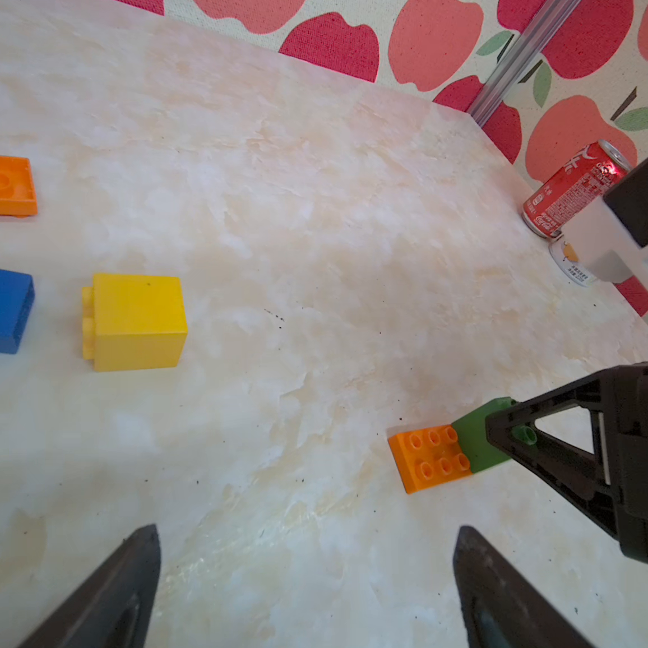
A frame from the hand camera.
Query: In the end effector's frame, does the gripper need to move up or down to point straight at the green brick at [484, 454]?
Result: down
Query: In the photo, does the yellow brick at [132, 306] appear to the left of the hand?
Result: yes
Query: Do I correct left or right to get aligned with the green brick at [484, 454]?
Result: right
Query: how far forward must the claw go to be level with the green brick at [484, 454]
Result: about 10.5 cm
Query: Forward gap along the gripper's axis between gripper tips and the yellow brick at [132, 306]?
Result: about 9.4 cm
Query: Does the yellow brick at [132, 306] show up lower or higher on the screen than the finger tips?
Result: higher
